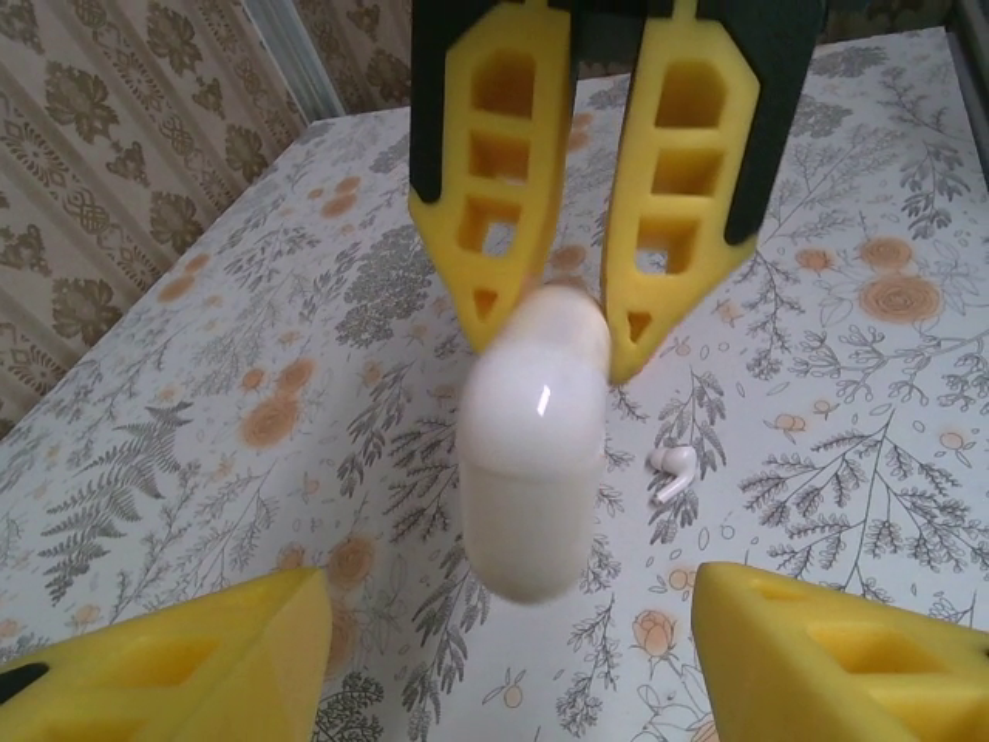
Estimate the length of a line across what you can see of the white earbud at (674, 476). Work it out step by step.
Real span ≈ 2.2 cm
Opposite edges: (671, 448), (677, 494)
Span in the image = sqrt((677 - 671)^2 + (494 - 448)^2) = 46 px
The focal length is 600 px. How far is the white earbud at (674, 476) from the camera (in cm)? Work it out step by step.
Depth = focal length * real span / span in the image = 600 * 2.2 / 46 = 28.7 cm
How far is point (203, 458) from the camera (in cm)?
41.4
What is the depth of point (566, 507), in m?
0.09
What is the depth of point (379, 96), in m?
0.81
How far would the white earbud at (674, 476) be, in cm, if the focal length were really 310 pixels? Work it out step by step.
Depth = focal length * real span / span in the image = 310 * 2.2 / 46 = 14.8 cm
